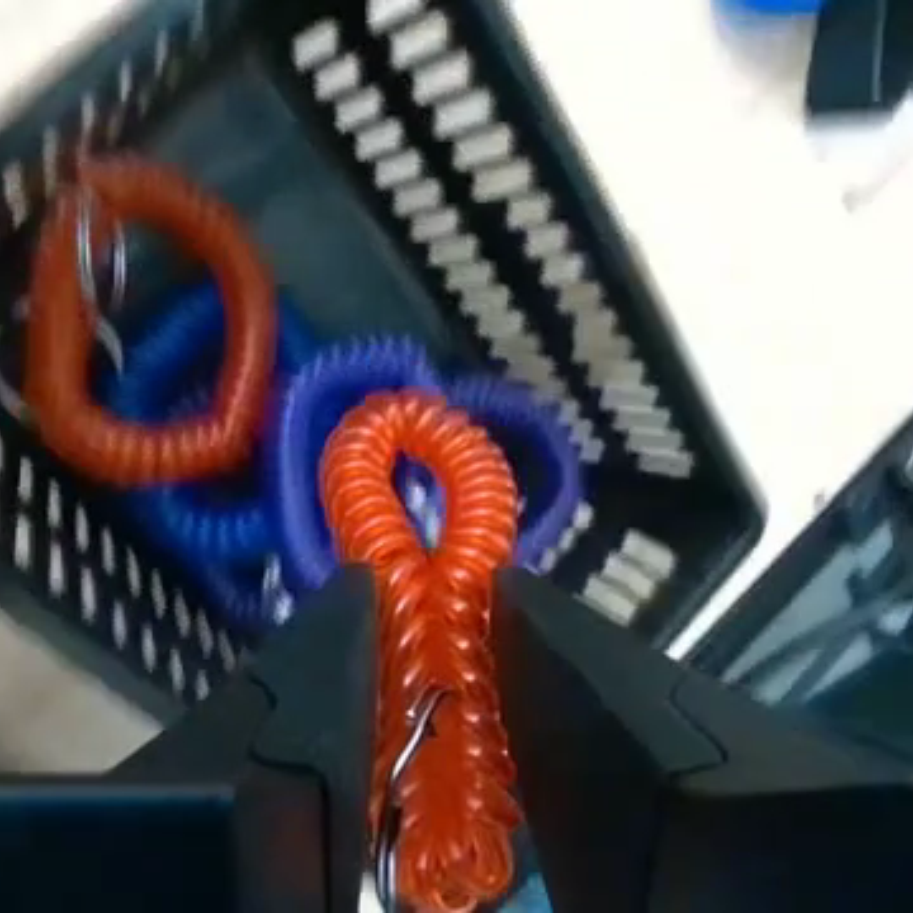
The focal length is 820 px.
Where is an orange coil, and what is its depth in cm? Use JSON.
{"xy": [133, 455], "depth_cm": 14.3}
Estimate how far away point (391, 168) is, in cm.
16.3
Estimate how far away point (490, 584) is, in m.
0.10
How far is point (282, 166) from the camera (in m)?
0.17
